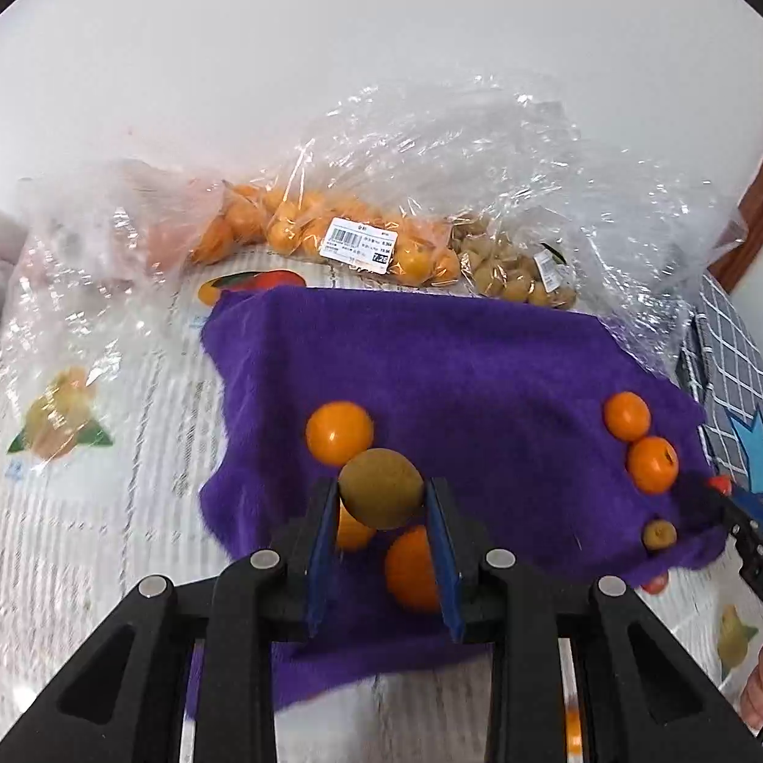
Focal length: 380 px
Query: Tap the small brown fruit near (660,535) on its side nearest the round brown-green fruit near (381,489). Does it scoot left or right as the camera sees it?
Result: right
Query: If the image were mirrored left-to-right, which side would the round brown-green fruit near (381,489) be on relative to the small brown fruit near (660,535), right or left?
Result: right
